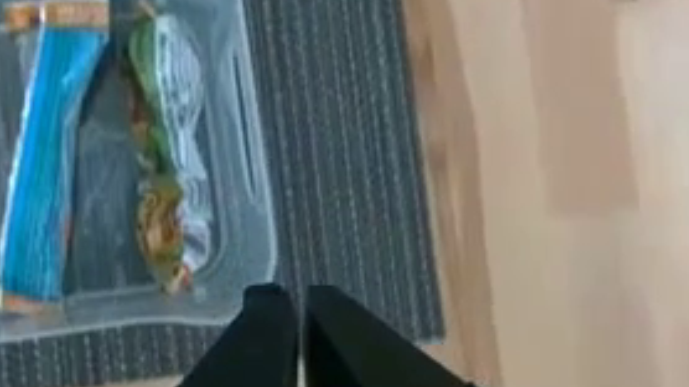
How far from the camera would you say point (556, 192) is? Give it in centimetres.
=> 38.4 cm
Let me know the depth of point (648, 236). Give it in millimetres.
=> 392 mm
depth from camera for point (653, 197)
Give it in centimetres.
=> 39.4 cm
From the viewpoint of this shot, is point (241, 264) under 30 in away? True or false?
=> true
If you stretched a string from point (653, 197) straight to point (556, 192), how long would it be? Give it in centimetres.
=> 4.7 cm
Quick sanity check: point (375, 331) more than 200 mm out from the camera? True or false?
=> false
